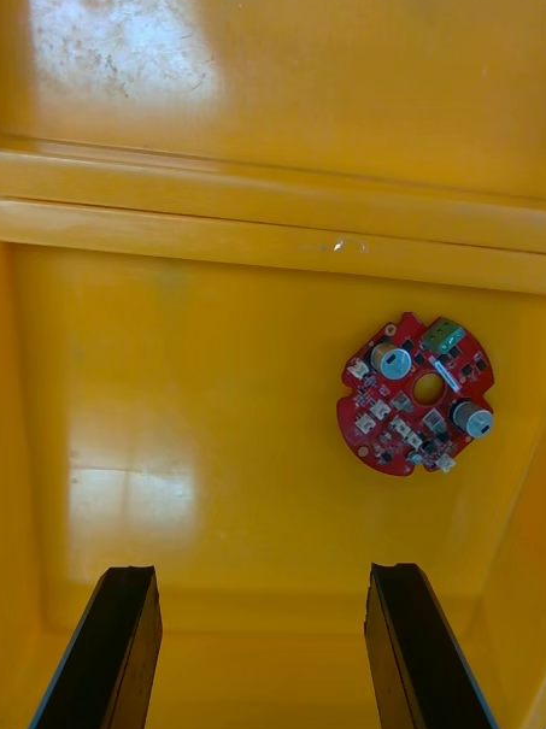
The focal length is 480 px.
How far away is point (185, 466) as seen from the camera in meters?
0.277

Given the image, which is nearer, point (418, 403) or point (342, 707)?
point (418, 403)

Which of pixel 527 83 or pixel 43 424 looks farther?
pixel 43 424

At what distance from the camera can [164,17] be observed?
0.637ft

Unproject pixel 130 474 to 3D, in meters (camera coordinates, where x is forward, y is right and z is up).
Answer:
(0.277, -0.083, -0.064)

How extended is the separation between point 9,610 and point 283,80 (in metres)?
0.316

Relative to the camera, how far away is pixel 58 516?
0.942ft

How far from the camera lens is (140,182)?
0.159 meters

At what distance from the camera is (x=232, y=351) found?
25.2 cm

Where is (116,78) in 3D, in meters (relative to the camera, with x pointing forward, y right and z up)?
(0.202, -0.068, 0.125)

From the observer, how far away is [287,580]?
1.039ft

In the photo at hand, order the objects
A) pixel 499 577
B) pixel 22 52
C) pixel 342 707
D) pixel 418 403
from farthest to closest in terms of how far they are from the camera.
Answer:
pixel 499 577, pixel 342 707, pixel 418 403, pixel 22 52

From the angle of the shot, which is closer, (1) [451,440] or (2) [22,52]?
(2) [22,52]

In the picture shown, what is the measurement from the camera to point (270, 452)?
0.277 m

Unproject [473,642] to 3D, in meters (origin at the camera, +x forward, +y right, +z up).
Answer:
(0.337, 0.142, -0.197)

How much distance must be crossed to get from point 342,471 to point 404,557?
0.084 metres

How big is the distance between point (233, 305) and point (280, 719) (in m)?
0.250

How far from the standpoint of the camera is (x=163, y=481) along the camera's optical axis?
0.280 meters

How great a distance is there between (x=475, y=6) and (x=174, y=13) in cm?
12.9

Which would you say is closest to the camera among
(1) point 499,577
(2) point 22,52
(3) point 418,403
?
(2) point 22,52

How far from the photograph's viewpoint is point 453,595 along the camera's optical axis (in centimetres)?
33.4

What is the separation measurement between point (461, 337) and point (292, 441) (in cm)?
10.8

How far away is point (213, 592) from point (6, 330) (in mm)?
210
